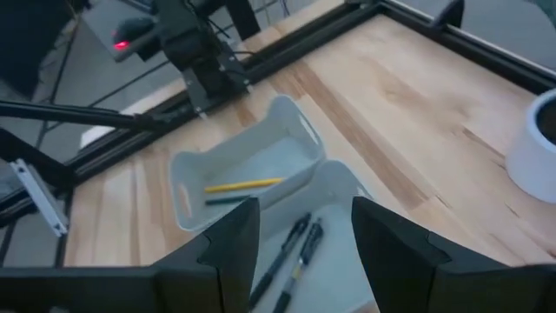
Which of the surface at [514, 233] and the dark grey pencil seen at [228, 199] is the camera farther from? Answer in a sentence.
It's the dark grey pencil seen at [228, 199].
As seen in the photo, which lies farther from the camera: the surface at [62, 72] or the surface at [176, 156]? Answer in a sentence.
That would be the surface at [62, 72].
Range to the yellow pencil seen at [244, 184]? Answer in a sentence.
That's 42.4 cm.
Which of the surface at [372, 108] and the surface at [542, 102] is at the greater distance from the camera? Answer in a sentence.
The surface at [372, 108] is farther.
What is the true 3D distance from the surface at [277, 293] to the dark grey pencil seen at [228, 199]? Tell me briefly.
About 15.5 cm, straight-line.
The surface at [147, 78] — depth? Tell me briefly.
Somewhere near 276.7 cm.
How far off is the surface at [277, 293] from whoever took this picture? Tell me briefly.
Looks like 32.2 cm.
Next, the distance between the yellow pencil seen at [244, 184] and the surface at [176, 156]. Answer in a sentence.
That's roughly 10.6 cm.
